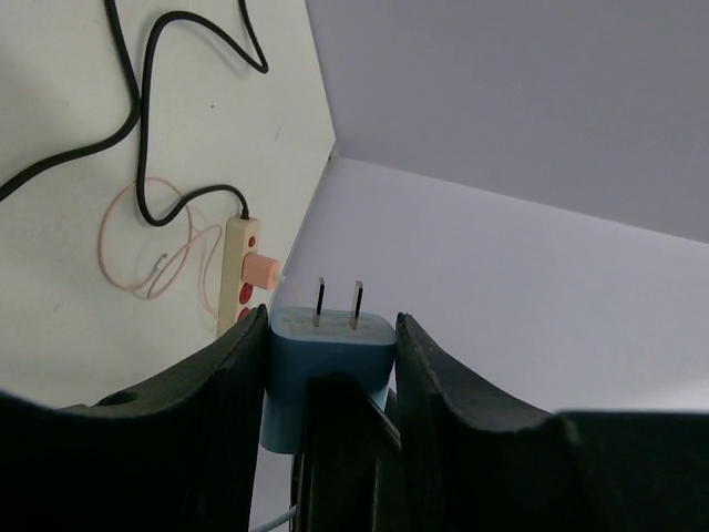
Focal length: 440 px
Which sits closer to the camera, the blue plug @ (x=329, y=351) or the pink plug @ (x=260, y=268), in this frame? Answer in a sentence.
For the blue plug @ (x=329, y=351) versus the pink plug @ (x=260, y=268), closer to the camera is the blue plug.
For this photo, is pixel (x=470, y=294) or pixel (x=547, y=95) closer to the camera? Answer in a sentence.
Between pixel (x=470, y=294) and pixel (x=547, y=95), the one closer to the camera is pixel (x=547, y=95).
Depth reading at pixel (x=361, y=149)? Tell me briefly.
Pixel (x=361, y=149) is at a depth of 95.0 centimetres.
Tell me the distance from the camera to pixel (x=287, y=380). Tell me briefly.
Pixel (x=287, y=380) appears at a camera distance of 13.1 centimetres.
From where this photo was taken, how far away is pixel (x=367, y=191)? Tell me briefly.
Looking through the camera, pixel (x=367, y=191) is about 97.9 centimetres away.
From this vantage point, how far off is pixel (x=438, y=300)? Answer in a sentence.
In this image, the depth of pixel (x=438, y=300) is roughly 88.2 centimetres.
